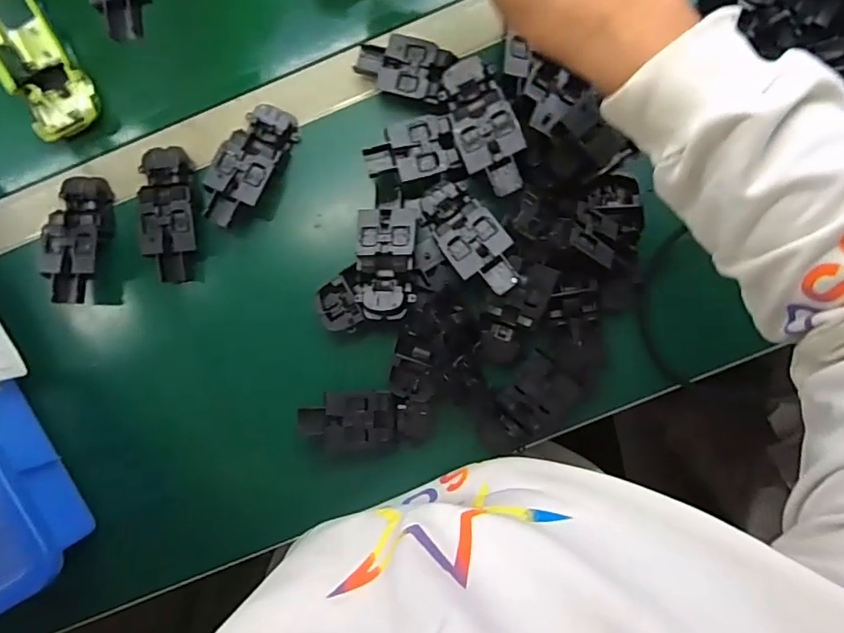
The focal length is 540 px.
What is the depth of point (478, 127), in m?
0.374
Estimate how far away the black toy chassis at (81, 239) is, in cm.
41.8
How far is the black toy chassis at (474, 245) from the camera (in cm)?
39.5
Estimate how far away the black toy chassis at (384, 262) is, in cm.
39.7
